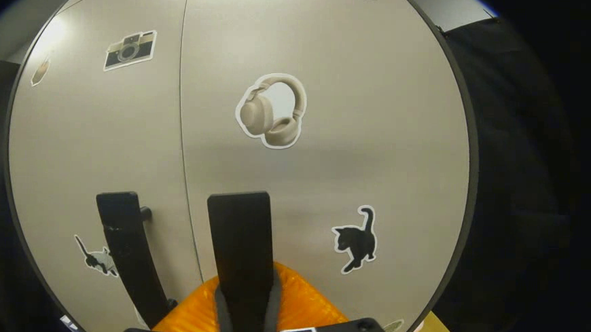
By my estimate, the black cat sticker seen at x=356, y=240 is 0.160 m from the camera.
By my estimate, the spot at x=201, y=64 is 0.135 m from the camera.
By my estimate, the spot at x=388, y=250 is 0.167 m from the camera.
By my estimate, the spot at x=212, y=40 is 0.135 m from the camera.
